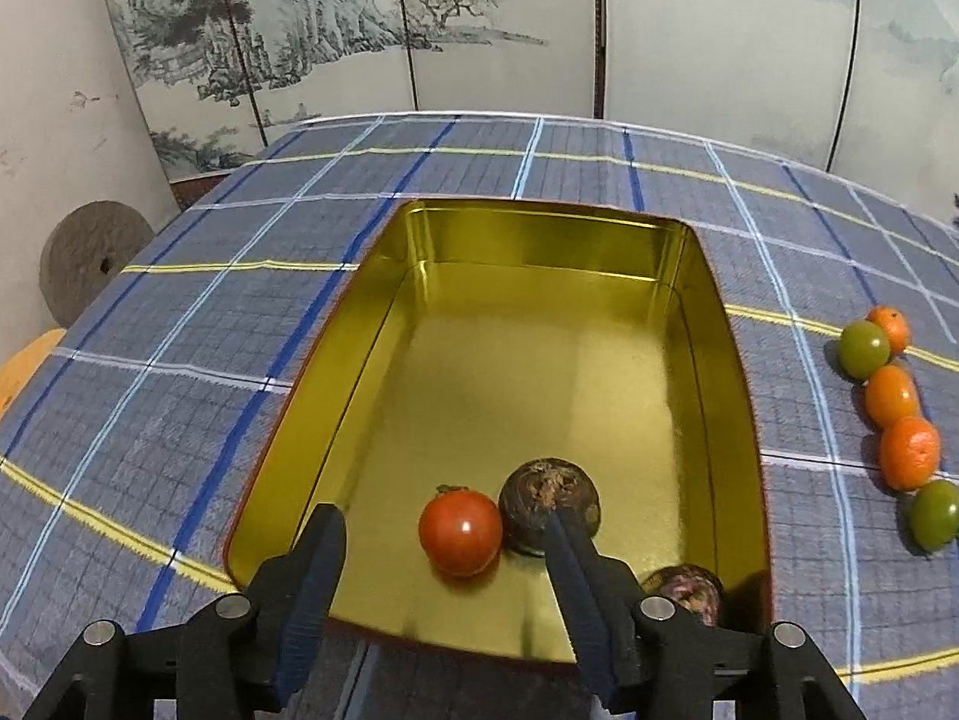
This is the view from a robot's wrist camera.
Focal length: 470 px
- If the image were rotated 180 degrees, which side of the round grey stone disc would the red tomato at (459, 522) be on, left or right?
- Left
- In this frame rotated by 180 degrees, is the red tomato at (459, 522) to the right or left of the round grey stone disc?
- Left
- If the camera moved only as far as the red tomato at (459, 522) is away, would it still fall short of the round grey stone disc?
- Yes
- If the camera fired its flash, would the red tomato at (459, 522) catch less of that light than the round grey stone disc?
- No
